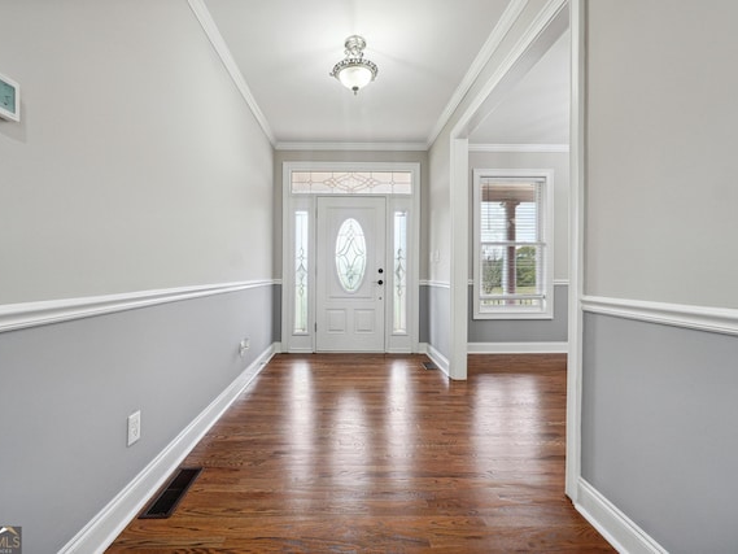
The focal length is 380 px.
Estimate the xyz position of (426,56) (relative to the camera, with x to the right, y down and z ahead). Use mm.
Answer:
(416, -1626, 2816)

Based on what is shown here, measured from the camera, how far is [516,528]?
1555 mm

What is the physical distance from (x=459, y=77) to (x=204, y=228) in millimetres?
2352

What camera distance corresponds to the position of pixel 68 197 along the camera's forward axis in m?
1.20

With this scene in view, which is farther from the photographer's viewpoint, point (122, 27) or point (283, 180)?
point (283, 180)

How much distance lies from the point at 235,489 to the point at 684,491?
5.63ft

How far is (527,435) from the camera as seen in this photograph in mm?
2453

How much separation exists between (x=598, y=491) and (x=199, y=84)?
2903mm

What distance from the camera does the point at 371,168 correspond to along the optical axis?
4.72 metres

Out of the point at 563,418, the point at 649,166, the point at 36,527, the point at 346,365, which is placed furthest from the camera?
the point at 346,365

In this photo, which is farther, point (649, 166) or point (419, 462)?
point (419, 462)

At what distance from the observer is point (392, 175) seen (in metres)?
4.79

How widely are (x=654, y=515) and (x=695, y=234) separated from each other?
929 mm

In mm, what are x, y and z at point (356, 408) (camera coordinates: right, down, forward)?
(-102, 980, 2834)

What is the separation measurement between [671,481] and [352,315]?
375 centimetres

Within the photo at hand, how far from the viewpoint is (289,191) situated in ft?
15.4

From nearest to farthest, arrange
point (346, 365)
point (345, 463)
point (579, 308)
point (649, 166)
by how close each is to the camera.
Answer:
point (649, 166)
point (579, 308)
point (345, 463)
point (346, 365)

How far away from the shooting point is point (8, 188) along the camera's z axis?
984 mm

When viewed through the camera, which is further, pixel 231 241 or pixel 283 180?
pixel 283 180

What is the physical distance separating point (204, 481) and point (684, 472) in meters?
1.90

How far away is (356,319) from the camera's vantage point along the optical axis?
189 inches

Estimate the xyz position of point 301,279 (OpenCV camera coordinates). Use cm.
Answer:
(-86, 3, 477)

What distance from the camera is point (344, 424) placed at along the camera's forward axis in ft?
8.28
